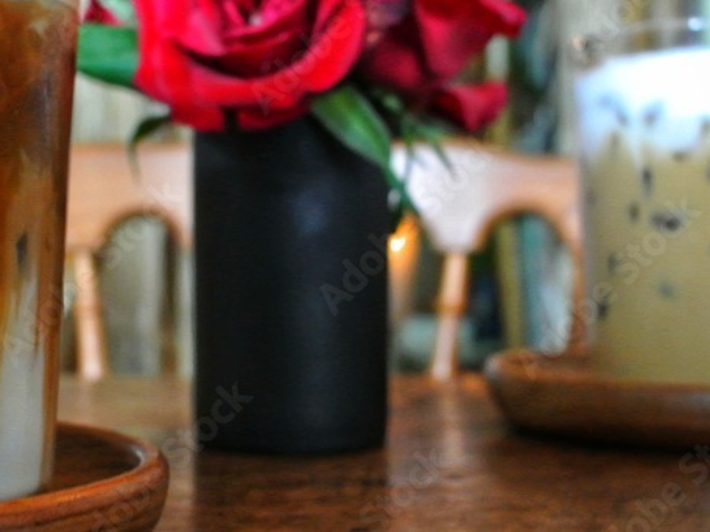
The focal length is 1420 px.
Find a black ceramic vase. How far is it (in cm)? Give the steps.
Location: (290, 291)
Edge pixels: (284, 126), (296, 453)
Size in the image = √((296 - 284)² + (453 - 126)²) = 327 px
Actual size ≈ 10.1 cm
Distance = focal length · actual size / size in the image = 1420 · 10.1 / 327 = 43.9 cm
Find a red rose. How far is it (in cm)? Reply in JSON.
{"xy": [243, 8], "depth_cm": 40.7}
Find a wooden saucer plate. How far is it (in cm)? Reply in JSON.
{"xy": [693, 406], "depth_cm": 42.0}
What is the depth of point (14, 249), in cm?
28.6
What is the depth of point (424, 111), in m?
0.449
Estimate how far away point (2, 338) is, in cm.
28.5
